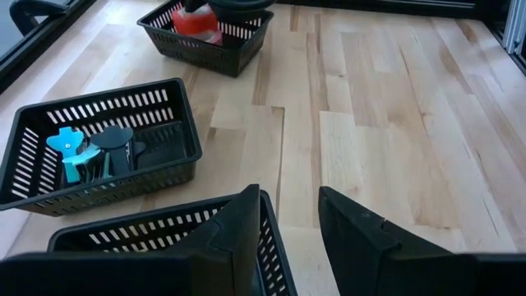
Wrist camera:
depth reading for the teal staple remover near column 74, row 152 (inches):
10
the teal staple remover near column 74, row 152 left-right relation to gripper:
left
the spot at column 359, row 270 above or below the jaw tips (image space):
below
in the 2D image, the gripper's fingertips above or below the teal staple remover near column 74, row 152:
below
